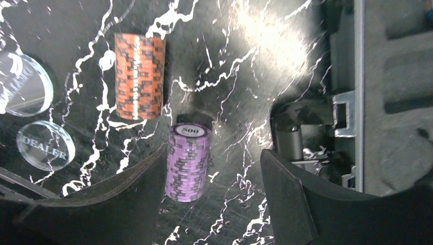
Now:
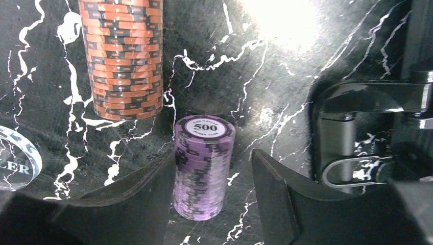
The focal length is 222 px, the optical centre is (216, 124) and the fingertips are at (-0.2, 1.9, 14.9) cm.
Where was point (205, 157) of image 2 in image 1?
[186, 149]
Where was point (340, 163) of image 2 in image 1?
[295, 165]
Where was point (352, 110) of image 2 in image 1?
[295, 123]
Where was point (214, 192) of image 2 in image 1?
[193, 179]
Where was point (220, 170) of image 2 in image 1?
[198, 161]
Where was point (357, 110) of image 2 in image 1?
[300, 123]
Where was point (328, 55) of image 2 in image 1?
[281, 84]
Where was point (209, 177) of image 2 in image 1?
[189, 166]
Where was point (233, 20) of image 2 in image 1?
[212, 59]
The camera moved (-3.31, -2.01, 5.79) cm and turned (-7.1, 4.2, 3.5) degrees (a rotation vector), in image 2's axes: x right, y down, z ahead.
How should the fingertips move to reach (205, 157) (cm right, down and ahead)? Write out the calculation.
Same point in image 1: (186, 149)
Lens distortion: small
With the camera's turn undone = (186, 149) rotated by (7.1, -4.2, -3.5) degrees = (170, 124)
Shift in x = 170 - 205 = -35 px
Pixels from centre = 170 - 216 = -46 px
Depth = (focal length * move right - pixels from centre * move ahead) / shift = (222 * (-3.31) - (-46) * 5.79) / (-35) = (-734.82 - (-266.34)) / (-35) = -468.48 / (-35) = 13.4 cm
Right of the camera = (x - centre x) * depth / focal length = (205 - 216) * 13.4 / 222 = -0.7 cm
Down from the camera = (y - centre y) * depth / focal length = (157 - 124) * 13.4 / 222 = 2.0 cm
Offset = (right, down, depth) - fingertips = (-0.7, 2.0, 13.4) - (-0.2, 1.9, 14.9) = (-0.5, 0.1, -1.5) cm
Would the fingertips close on that exact spot? maybe
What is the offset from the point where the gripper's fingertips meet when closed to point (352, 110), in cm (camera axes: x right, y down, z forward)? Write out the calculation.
Same point in image 1: (295, 123)
Lens distortion: small
With the camera's turn undone = (295, 123) rotated by (7.1, -4.2, -3.5) degrees = (277, 91)
Shift in x = 277 - 352 = -75 px
Pixels from centre = 277 - 216 = 61 px
Depth = (focal length * move right - pixels from centre * move ahead) / shift = (222 * (-3.31) - 61 * 5.79) / (-75) = (-734.82 - 353.19) / (-75) = -1088.01 / (-75) = 14.5 cm
Right of the camera = (x - centre x) * depth / focal length = (352 - 216) * 14.5 / 222 = 8.9 cm
Down from the camera = (y - centre y) * depth / focal length = (110 - 124) * 14.5 / 222 = -0.9 cm
Offset = (right, down, depth) - fingertips = (8.9, -0.9, 14.5) - (-0.2, 1.9, 14.9) = (9.1, -2.8, -0.4) cm
Would the fingertips close on that exact spot? no
